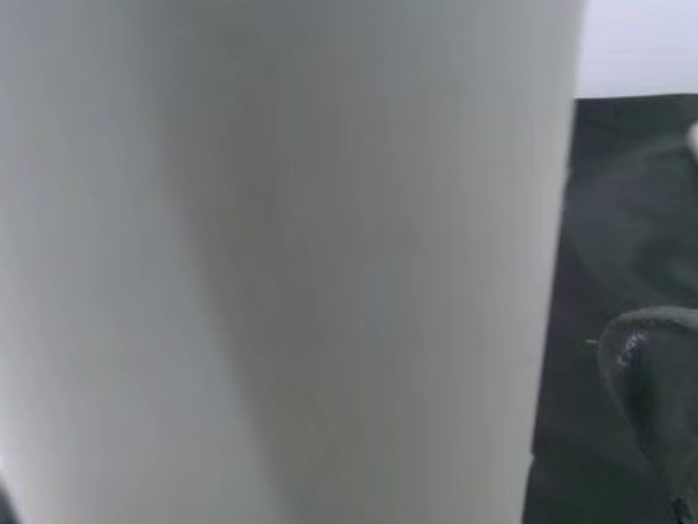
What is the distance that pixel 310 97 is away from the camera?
0.043 meters

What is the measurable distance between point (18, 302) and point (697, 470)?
0.229ft

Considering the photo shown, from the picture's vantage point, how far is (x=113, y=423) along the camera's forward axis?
0.047 metres

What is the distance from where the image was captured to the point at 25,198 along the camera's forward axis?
0.181ft

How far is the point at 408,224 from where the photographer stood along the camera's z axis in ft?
0.172

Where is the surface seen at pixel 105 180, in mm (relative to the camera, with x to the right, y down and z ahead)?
(-16, -5, 45)

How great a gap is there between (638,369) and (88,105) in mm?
68

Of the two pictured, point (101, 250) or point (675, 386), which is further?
point (675, 386)

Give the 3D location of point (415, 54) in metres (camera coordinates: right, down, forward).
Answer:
(0.006, -0.020, 0.063)

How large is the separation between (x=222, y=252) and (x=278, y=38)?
14 mm

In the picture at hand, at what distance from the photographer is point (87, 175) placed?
46mm

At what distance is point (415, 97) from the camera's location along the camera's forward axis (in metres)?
0.062

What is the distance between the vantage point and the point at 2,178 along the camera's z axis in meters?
0.060

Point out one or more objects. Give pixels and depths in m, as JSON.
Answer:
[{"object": "leg", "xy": [251, 257], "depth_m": 0.043}]

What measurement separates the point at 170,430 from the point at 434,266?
27mm

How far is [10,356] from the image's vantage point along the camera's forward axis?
0.061 metres

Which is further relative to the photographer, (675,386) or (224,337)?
(675,386)
